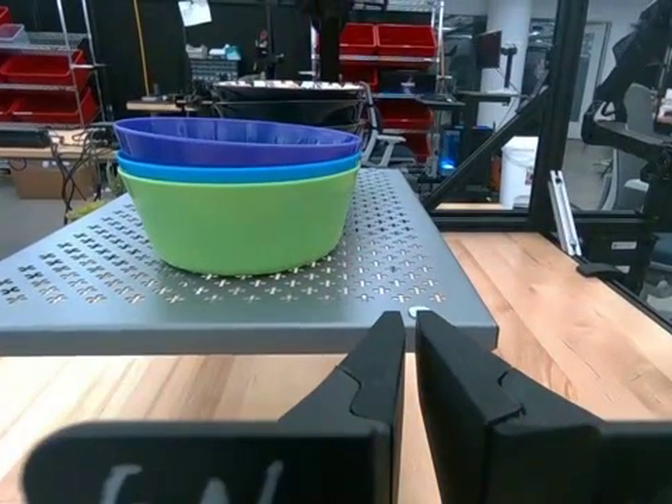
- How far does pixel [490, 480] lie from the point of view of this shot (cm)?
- 5.9 cm
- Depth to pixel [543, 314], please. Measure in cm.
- 49.7 cm
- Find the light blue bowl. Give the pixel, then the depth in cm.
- [234, 171], 18.2 cm
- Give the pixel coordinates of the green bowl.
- [248, 223]
